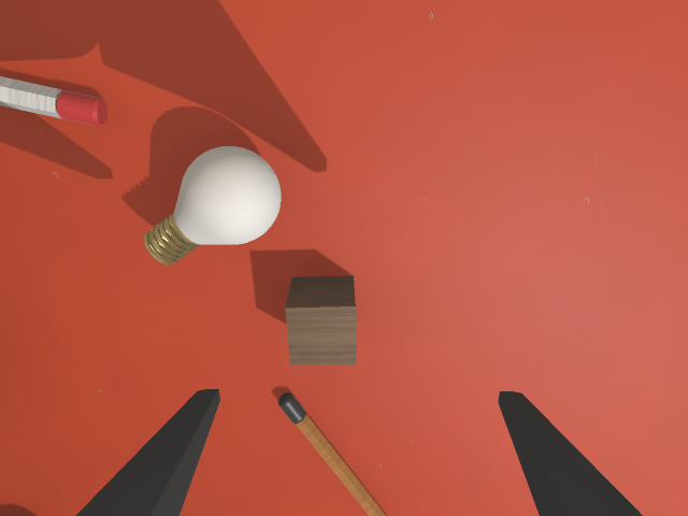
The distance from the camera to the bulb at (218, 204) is 13.1 centimeters.
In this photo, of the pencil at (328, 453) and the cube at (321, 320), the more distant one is the pencil.
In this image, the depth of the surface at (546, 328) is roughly 18.6 centimeters.
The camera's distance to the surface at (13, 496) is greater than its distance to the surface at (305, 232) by 5.3 centimeters.
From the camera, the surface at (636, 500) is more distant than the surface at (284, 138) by 7.2 centimeters.
